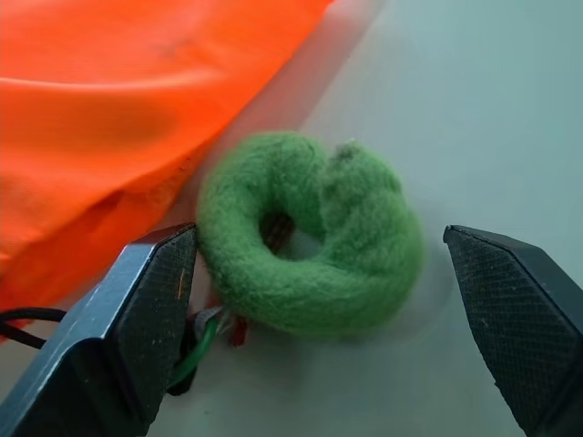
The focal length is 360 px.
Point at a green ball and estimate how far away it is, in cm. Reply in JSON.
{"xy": [342, 198], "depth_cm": 8.6}
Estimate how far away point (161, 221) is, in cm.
11.5
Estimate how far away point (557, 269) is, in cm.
6.9
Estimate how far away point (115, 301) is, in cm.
6.2
